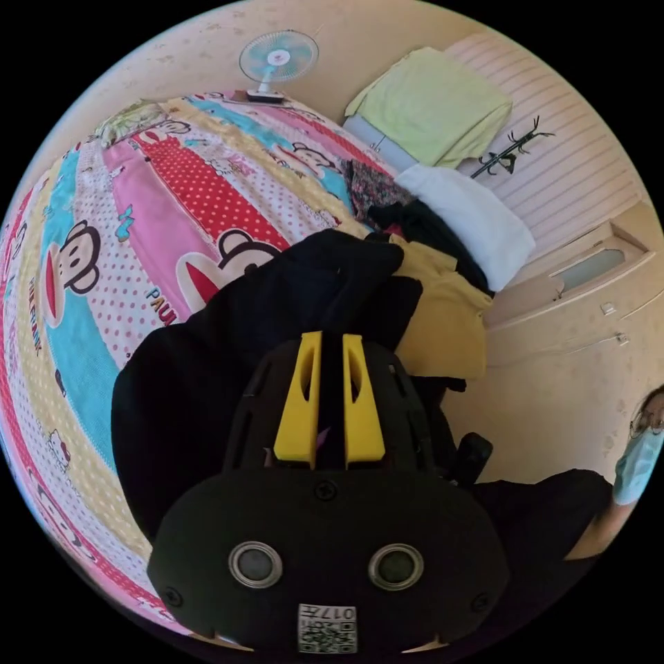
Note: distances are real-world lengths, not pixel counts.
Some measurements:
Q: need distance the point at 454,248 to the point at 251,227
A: Approx. 44.8 centimeters
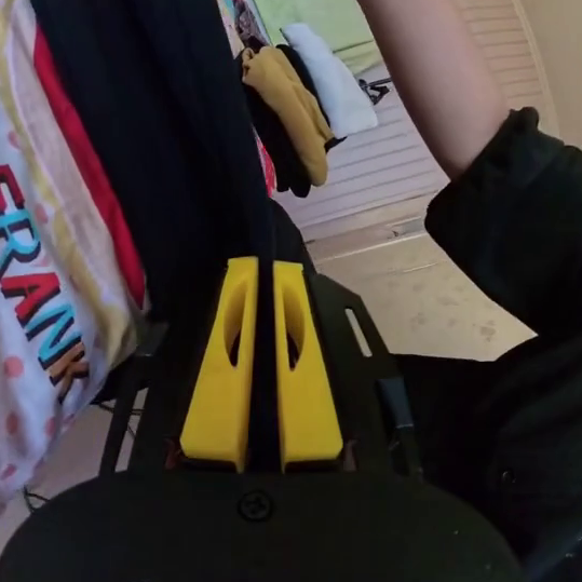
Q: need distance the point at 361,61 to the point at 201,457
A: Approx. 265.2 centimeters
